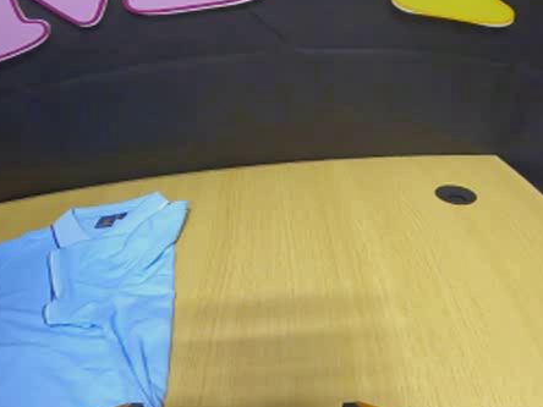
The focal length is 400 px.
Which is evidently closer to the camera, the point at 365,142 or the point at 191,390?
the point at 191,390

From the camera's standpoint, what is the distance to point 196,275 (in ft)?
1.322

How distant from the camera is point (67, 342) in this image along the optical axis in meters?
0.326

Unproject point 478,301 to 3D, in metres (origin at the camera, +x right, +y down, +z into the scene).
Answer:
(0.207, 0.101, 0.336)

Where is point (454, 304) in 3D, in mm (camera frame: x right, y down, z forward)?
(179, 104, 335)

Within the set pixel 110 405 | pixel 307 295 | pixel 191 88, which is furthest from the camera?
pixel 191 88

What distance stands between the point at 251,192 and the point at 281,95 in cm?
16.0

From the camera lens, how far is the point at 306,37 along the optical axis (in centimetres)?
44.2

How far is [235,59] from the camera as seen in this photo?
0.461 metres

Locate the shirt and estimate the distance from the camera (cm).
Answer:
[40, 347], 31.8 cm

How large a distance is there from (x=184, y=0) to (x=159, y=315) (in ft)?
1.286

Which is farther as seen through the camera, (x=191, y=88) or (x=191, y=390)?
(x=191, y=88)

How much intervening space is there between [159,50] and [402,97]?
1.096ft

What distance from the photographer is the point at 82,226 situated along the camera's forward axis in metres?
0.504

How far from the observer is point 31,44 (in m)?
0.388

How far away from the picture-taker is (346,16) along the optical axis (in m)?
0.420

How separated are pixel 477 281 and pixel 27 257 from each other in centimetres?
55.6

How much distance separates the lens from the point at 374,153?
60.3 cm
